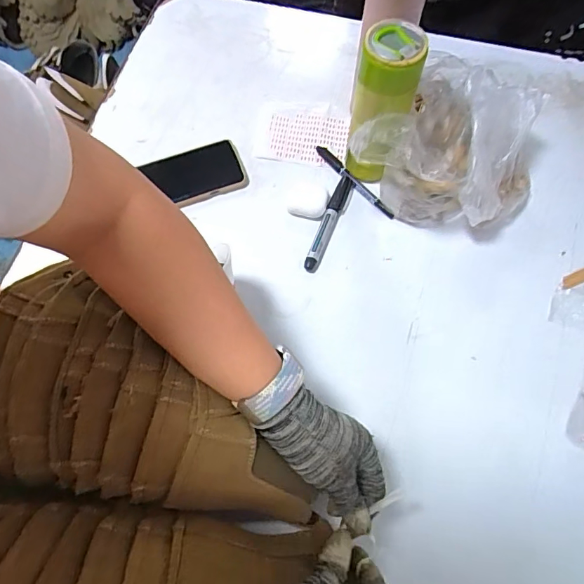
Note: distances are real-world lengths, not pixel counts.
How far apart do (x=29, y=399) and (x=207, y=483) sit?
0.496 ft

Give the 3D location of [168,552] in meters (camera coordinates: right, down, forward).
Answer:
(-0.092, 0.194, 0.332)

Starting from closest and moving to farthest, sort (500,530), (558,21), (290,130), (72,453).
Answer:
(72,453), (500,530), (290,130), (558,21)

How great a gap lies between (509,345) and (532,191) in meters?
0.222

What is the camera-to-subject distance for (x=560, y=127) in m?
0.634

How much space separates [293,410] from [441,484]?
0.737ft

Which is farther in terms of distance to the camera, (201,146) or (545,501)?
(201,146)

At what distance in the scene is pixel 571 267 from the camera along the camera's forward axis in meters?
0.550

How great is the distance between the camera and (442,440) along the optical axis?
0.483 m

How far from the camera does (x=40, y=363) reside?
1.139 feet

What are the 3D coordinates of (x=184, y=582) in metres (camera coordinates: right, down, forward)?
(-0.075, 0.202, 0.311)

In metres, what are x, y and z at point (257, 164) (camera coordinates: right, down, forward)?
(-0.048, -0.176, 0.618)

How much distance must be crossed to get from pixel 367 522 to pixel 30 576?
0.252m

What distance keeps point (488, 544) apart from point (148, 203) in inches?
17.87

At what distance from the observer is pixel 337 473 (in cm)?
35.5

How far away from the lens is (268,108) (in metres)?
0.651

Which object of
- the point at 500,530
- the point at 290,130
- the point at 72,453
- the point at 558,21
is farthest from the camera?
the point at 558,21

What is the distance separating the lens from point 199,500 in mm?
355

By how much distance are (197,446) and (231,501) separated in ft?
0.209

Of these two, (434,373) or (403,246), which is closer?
(434,373)

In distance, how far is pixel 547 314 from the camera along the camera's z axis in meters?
0.524

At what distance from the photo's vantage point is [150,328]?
1.113ft

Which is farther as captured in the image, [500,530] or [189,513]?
[500,530]
